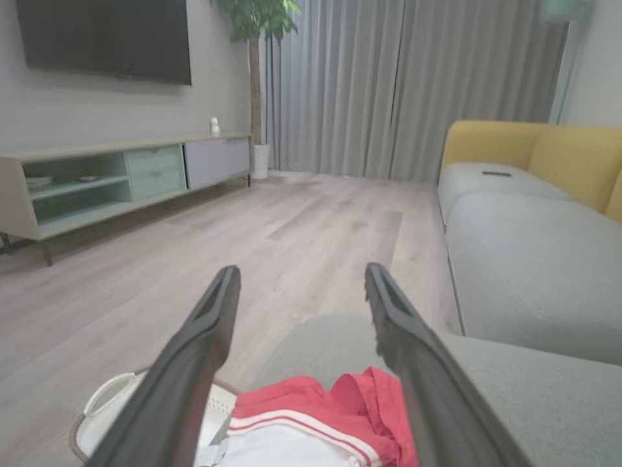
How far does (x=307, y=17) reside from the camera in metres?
3.614

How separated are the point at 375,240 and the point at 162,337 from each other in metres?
1.299

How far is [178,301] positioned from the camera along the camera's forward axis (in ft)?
3.961

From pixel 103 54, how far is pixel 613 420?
2.522 metres

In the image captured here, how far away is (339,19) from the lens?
11.555ft

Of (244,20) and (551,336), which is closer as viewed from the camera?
(551,336)

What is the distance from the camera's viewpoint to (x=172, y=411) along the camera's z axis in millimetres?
58

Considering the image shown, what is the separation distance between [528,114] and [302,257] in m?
3.100

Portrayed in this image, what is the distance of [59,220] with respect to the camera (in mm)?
1495

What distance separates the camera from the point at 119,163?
1770 mm

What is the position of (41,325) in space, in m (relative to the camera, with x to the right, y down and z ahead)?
(-0.937, 0.318, 1.028)

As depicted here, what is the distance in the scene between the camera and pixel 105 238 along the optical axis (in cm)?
178.5

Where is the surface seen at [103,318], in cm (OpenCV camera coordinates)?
(-74.5, 30.3, 108.4)

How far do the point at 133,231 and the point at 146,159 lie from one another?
0.446m

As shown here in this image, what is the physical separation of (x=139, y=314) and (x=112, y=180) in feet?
3.178

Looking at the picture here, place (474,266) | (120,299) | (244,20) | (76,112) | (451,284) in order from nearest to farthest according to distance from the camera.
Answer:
(474,266) → (120,299) → (451,284) → (76,112) → (244,20)

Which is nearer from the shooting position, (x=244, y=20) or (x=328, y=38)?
(x=244, y=20)

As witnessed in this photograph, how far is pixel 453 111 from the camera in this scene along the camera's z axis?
3.474m

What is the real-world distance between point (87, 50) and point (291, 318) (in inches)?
74.86

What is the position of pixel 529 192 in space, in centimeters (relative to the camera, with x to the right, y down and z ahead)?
(104.7, -19.8, 154.0)

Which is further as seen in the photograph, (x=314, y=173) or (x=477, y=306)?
(x=314, y=173)

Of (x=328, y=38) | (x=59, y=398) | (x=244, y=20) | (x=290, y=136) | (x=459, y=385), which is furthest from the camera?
(x=290, y=136)

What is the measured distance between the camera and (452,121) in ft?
11.470
